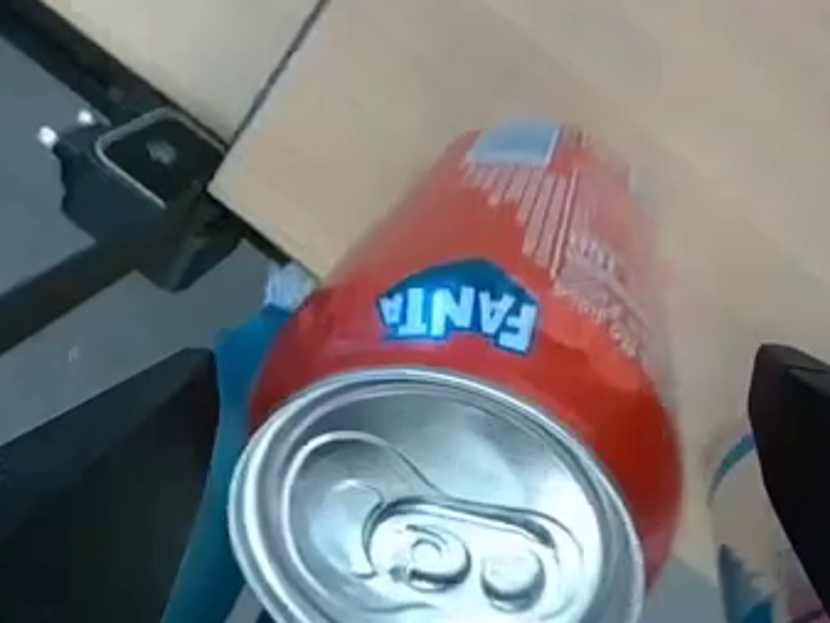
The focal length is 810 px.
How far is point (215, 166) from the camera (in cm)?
25.0
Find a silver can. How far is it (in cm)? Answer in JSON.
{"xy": [434, 538], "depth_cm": 11.2}
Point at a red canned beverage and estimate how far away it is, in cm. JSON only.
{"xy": [456, 496], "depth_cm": 11.0}
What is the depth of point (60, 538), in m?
0.070
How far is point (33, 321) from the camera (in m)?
0.159
